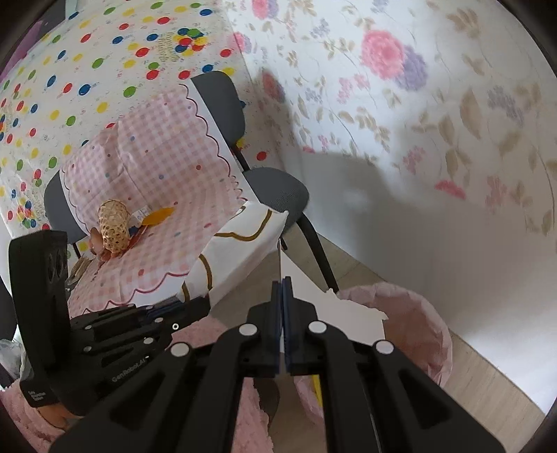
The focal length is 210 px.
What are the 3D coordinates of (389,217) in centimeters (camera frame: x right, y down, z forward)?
(30.0, -4.8, 52.3)

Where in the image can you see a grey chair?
(274, 188)

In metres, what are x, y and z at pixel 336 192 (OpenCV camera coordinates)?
(0.198, -0.143, 0.692)

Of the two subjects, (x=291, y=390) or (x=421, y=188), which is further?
(x=291, y=390)

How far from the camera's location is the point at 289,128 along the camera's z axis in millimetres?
725

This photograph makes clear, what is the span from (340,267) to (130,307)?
29.86 inches

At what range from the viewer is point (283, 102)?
0.65 meters

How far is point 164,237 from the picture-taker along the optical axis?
397mm

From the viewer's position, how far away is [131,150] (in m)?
0.49

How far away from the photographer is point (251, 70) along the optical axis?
67.6 cm

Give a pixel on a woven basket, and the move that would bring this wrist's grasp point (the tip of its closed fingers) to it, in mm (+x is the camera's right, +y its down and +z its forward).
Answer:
[113,227], offset (-360, -54, 239)

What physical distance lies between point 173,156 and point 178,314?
53.9 centimetres

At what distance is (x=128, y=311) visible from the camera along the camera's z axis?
142 mm

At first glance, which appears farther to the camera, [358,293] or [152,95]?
[152,95]

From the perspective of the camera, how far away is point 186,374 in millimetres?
55

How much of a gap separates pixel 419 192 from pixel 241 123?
500 mm

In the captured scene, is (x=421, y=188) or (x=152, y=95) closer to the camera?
(x=421, y=188)

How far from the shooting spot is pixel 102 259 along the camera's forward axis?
0.39m

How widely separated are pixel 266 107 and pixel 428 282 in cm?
85.3
